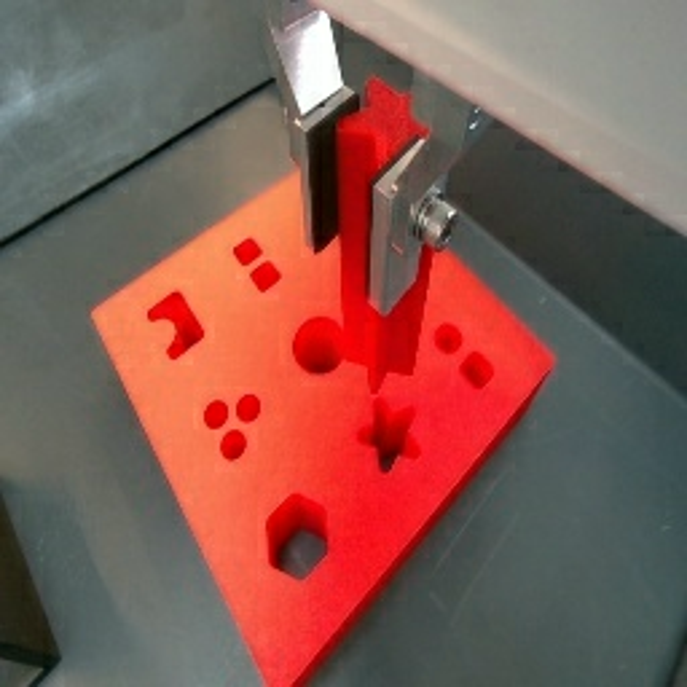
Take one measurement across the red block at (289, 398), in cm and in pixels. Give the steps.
Actual span: about 23.4 cm
Opposite edges: (157, 265), (422, 531)
Apparent span = sqrt((422 - 157)^2 + (531 - 265)^2) = 375 px
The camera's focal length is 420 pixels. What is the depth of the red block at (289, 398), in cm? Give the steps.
Distance = focal length * actual span / apparent span = 420 * 23.4 / 375 = 26.2 cm
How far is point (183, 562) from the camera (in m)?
0.27
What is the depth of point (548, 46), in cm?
6.1
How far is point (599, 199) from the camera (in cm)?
30.6
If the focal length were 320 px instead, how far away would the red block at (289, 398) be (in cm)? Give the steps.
Distance = focal length * actual span / apparent span = 320 * 23.4 / 375 = 20.0 cm
